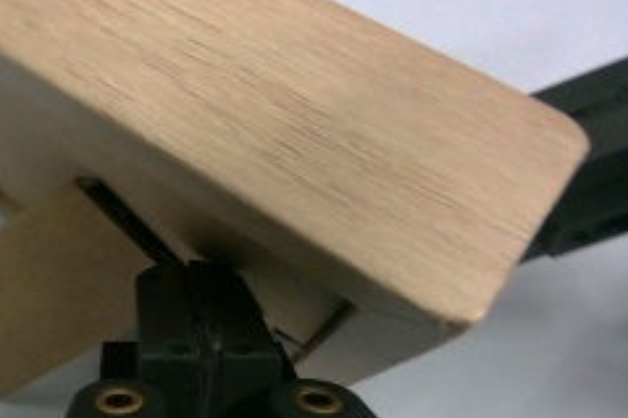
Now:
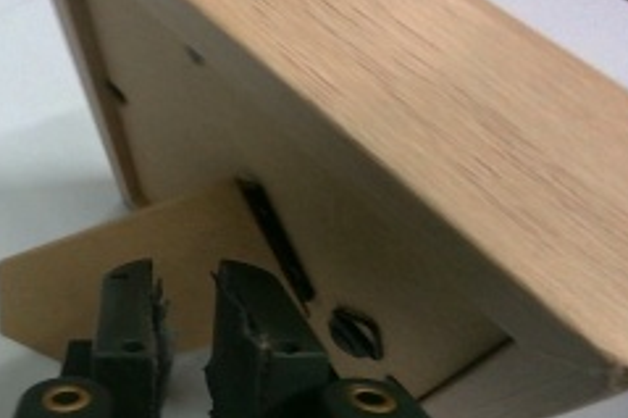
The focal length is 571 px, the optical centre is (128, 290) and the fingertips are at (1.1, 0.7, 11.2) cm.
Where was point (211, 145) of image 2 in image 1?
[43, 148]
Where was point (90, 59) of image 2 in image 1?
out of view
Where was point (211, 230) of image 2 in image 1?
[65, 236]
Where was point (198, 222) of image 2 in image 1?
[50, 231]
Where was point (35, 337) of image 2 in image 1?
out of view
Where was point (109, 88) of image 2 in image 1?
out of view
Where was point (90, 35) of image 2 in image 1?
out of view
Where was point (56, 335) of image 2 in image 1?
out of view
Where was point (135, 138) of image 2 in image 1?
out of view
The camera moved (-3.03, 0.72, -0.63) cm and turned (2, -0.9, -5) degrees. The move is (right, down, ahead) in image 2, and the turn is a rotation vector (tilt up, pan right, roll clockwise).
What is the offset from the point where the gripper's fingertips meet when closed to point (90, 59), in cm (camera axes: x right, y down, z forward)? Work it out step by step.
Match in image 1: out of view, so can't triangulate
Estimated depth ≈ 13.3 cm
Right of the camera = (x - centre x) * depth / focal length = (90 - 128) * 13.3 / 571 = -0.9 cm
Down from the camera = (y - centre y) * depth / focal length = (59 - 290) * 13.3 / 571 = -5.4 cm
From the fingertips = (right, down, depth) - fingertips = (-0.9, -5.4, 13.3) - (1.1, 0.7, 11.2) = (-2.0, -6.1, 2.1) cm
Would the fingertips close on that exact spot? no
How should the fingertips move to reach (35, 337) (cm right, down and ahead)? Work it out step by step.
Match in image 1: out of view, so can't triangulate
Estimated depth ≈ 16.0 cm
Right of the camera = (x - centre x) * depth / focal length = (35 - 128) * 16.0 / 571 = -2.6 cm
Down from the camera = (y - centre y) * depth / focal length = (337 - 290) * 16.0 / 571 = 1.3 cm
From the fingertips = (right, down, depth) - fingertips = (-2.6, 1.3, 16.0) - (1.1, 0.7, 11.2) = (-3.7, 0.6, 4.8) cm
Would the fingertips close on that exact spot? no
